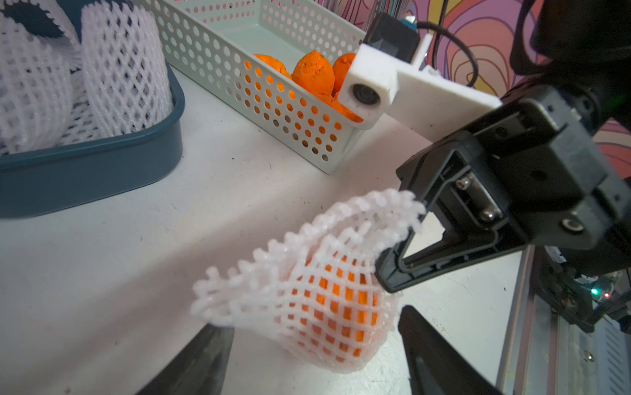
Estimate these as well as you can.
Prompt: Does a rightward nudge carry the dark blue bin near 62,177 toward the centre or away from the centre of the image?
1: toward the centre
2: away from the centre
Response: 1

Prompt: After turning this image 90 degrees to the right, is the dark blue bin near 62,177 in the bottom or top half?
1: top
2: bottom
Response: 1

